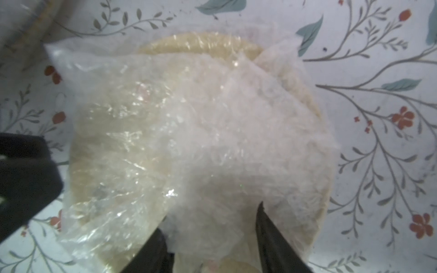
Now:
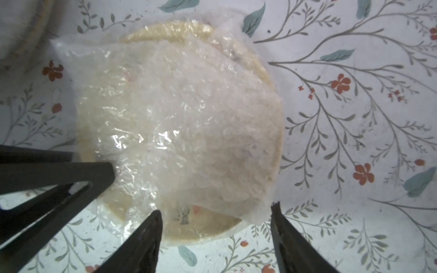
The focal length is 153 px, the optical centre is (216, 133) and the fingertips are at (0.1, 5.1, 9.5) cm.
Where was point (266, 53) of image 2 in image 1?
[319, 74]
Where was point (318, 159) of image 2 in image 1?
[370, 204]
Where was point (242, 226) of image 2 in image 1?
out of view
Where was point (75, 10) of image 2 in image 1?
[93, 0]
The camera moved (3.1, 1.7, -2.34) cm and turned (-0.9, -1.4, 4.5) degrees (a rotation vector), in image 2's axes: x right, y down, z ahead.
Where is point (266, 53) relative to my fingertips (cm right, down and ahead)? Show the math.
In image 1: (319, 74)
Lens distortion: small
Corrected for the turn = (319, 74) rotated by (0.9, 1.4, -4.5) degrees = (320, 62)
Shift in x = 320 - 266 = 54 px
Pixels from centre = 320 - 216 = 104 px
Depth = (focal length · move right - pixels from centre · move ahead) / shift = (153 · 3.1 - 104 · (-2.34)) / 54 = (474.3 - (-243.36)) / 54 = 717.66 / 54 = 13.3 cm
Right of the camera ≈ 4.3 cm
Down from the camera ≈ -6.6 cm
From the fingertips = (right, down, depth) - fingertips = (4.3, -6.6, 13.3) - (0.1, 5.1, 9.5) = (4.2, -11.7, 3.8) cm
Would closing now pinch that exact spot? no
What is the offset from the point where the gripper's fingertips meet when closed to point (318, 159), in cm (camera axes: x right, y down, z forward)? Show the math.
In image 1: (370, 204)
Lens distortion: small
Corrected for the turn = (370, 204) rotated by (0.9, 1.4, -4.5) degrees = (382, 190)
Shift in x = 382 - 318 = 64 px
Pixels from centre = 382 - 216 = 166 px
Depth = (focal length · move right - pixels from centre · move ahead) / shift = (153 · 3.1 - 166 · (-2.34)) / 64 = (474.3 - (-388.44)) / 64 = 862.74 / 64 = 13.5 cm
Right of the camera ≈ 9.0 cm
Down from the camera ≈ 2.1 cm
From the fingertips = (right, down, depth) - fingertips = (9.0, 2.1, 13.5) - (0.1, 5.1, 9.5) = (8.9, -3.0, 4.0) cm
Would closing now pinch that exact spot? no
